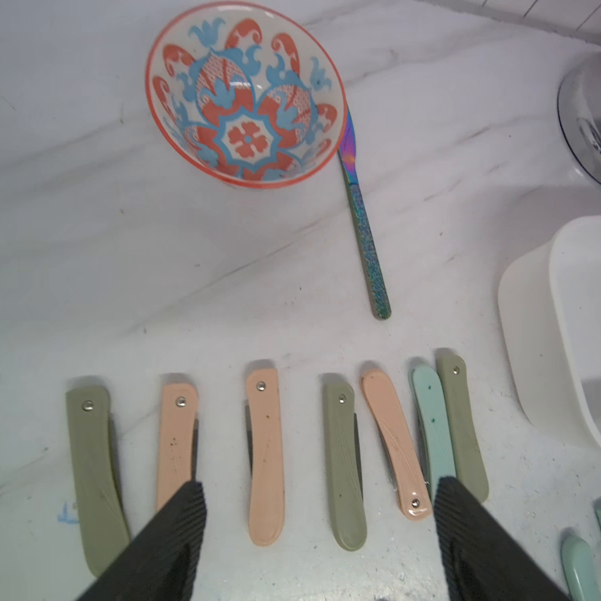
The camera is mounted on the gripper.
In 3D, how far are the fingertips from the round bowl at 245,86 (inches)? 10.0in.
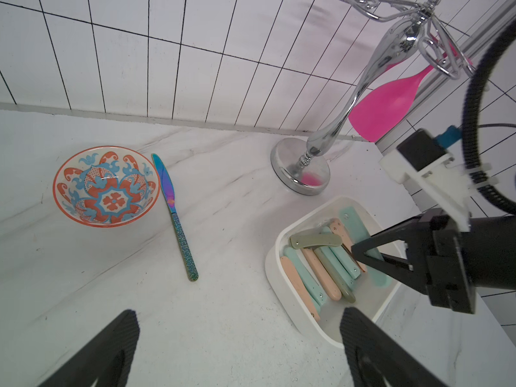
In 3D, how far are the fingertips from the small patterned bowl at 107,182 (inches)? 12.1in.
